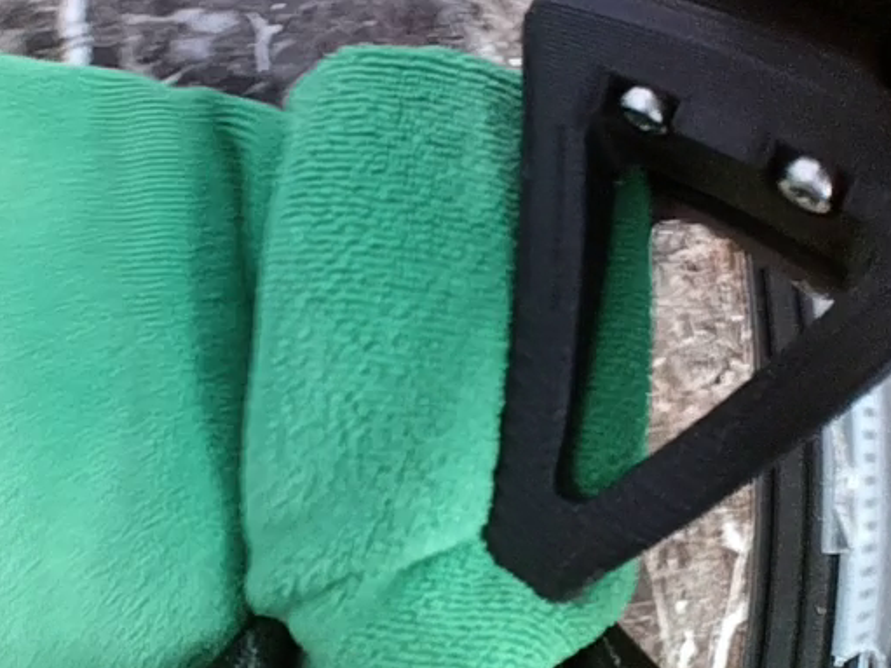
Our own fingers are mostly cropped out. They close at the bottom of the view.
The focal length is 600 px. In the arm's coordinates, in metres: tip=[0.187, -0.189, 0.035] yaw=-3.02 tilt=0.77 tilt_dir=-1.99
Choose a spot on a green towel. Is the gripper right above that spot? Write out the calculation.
Green towel: pixel (190, 328)
Spot straight below the gripper: (429, 639)
Gap right in the image ≈ -0.038 m
Gap up in the image ≈ 0.054 m
Image right, in the arm's axes = (cos(yaw), sin(yaw)) = (cos(-3.02), sin(-3.02)) = (-0.993, -0.121)
Image up, in the arm's axes = (-sin(yaw), cos(yaw)) = (0.121, -0.993)
Move = gap right × image right + gap up × image up = -0.038 × (-0.993, -0.121) + 0.054 × (0.121, -0.993) = (0.044, -0.049) m
Goal = tip + move = (0.187, -0.189) + (0.044, -0.049) = (0.231, -0.238) m
Distance to move = √(0.044² + (-0.049)²) = 0.066 m
Lined up (within 0.02 m)? 0.066 ≥ 0.02, so no
